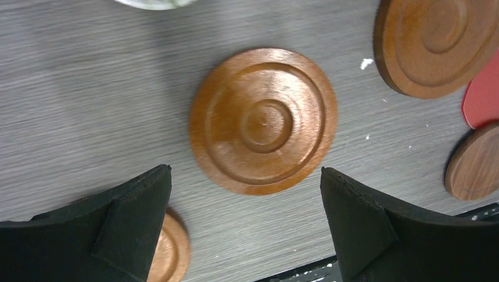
- Give me the width of the coaster near 264,113, please. No need to be exact.
- About 4 in, judging by the image.
- how far away is the coaster near 264,113 from the camera in this shot
No need to be exact.
- The coaster near 264,113 sits about 7 in away.
